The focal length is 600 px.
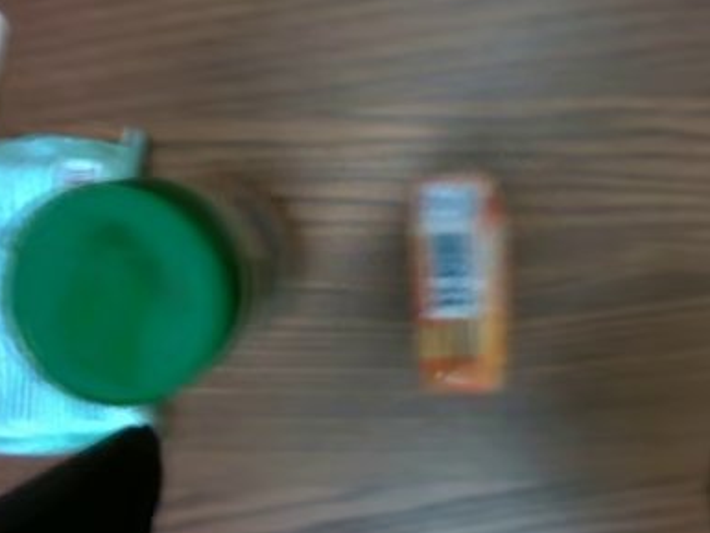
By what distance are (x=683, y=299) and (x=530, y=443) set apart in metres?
0.088

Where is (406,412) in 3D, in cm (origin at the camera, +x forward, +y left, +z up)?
(25.9, -2.3, -6.2)

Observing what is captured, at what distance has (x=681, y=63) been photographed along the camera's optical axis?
216 mm

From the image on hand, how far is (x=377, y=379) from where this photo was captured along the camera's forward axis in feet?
0.849

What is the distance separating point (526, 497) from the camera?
0.837 ft

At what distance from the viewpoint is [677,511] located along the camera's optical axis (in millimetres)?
244

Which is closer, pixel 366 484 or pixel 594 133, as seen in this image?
pixel 594 133

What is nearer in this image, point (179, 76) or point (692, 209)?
point (692, 209)

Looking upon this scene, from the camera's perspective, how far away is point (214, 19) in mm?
246

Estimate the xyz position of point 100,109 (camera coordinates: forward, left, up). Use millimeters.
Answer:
(261, 104, 65)

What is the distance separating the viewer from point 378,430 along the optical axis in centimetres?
26.3

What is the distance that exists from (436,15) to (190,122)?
0.109 m

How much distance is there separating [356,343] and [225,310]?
90 millimetres

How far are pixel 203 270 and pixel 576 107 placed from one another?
0.153 meters

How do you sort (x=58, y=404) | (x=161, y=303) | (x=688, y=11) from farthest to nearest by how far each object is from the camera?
(x=58, y=404) → (x=688, y=11) → (x=161, y=303)

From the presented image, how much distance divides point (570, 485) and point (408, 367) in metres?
0.087

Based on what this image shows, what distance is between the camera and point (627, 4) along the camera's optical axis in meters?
0.216

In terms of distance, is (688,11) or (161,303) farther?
(688,11)

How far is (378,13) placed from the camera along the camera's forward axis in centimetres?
23.4

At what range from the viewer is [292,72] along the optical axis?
0.244 meters

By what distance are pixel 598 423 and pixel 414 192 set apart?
125 mm

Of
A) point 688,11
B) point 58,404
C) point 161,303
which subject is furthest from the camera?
point 58,404

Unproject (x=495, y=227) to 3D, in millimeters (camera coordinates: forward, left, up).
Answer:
(191, -46, 13)
